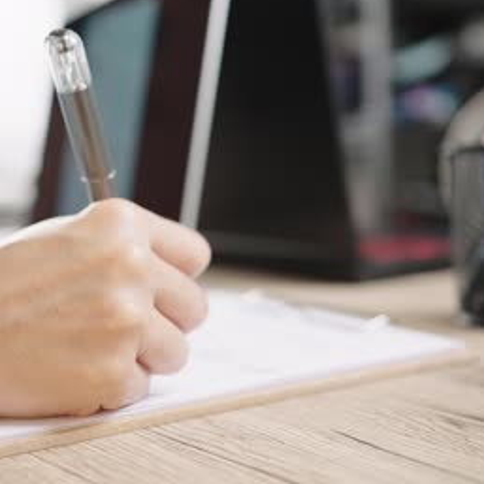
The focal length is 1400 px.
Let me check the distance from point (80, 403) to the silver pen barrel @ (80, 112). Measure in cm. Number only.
15.1
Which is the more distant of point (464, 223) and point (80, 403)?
point (464, 223)
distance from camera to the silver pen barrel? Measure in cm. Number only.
65.8
